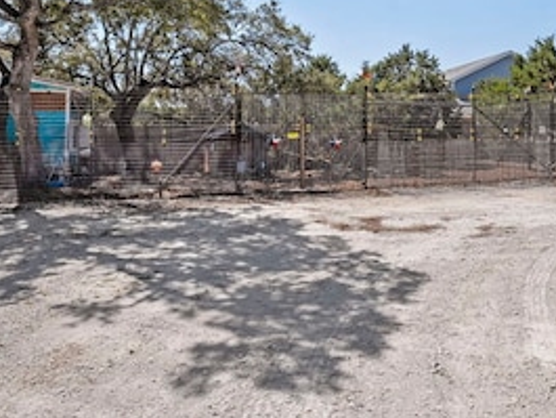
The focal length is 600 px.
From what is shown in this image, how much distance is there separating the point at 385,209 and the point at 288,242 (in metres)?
3.80

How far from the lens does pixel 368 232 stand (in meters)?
9.53

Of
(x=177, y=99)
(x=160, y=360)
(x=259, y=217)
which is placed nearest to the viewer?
(x=160, y=360)

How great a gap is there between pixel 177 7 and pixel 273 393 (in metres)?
10.7

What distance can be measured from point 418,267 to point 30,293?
4.16 meters

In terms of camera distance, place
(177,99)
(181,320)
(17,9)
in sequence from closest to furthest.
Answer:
(181,320), (17,9), (177,99)

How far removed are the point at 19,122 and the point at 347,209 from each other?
7.25m

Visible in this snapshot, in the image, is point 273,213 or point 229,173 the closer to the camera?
point 273,213

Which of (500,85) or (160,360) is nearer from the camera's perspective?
(160,360)

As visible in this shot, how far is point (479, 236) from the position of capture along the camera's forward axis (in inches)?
350

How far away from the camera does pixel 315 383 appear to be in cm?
409

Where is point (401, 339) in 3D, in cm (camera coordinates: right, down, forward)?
(99, 99, 486)

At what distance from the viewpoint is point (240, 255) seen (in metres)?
8.07

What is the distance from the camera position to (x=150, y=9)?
12.7 m

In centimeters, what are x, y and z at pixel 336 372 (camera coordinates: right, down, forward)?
(41, 107, 425)

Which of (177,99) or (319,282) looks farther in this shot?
(177,99)

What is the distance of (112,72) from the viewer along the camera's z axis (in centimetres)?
2123

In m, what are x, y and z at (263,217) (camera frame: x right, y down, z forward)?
(-0.23, 0.10, 11.24)

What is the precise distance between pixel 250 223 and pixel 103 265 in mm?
3398

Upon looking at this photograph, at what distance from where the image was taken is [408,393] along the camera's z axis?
3899 millimetres

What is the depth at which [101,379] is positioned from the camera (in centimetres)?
428

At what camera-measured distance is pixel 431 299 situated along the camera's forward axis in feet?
19.4

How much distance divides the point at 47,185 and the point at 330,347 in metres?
10.8
